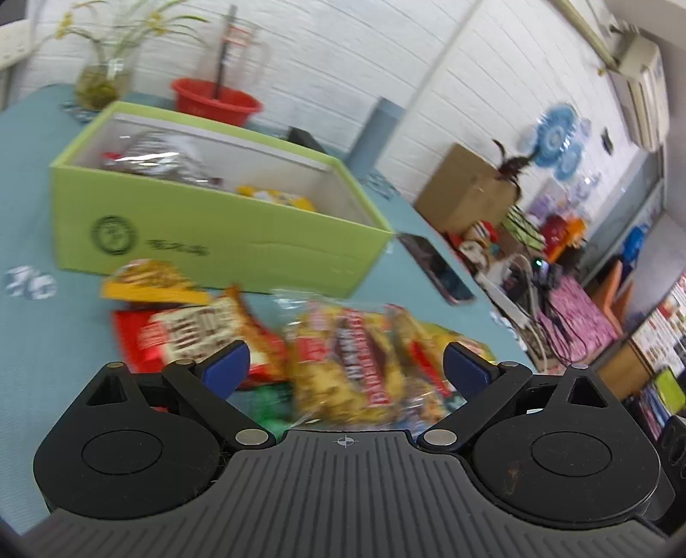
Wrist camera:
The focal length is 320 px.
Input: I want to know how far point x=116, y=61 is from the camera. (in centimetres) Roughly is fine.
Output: 34cm.
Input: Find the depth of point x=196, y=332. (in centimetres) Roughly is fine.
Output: 17cm.
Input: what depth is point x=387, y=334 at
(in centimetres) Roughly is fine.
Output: 24cm.
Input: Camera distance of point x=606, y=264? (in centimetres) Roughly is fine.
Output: 226cm.
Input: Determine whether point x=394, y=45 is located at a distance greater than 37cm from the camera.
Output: Yes.
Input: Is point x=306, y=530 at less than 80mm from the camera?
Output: Yes.
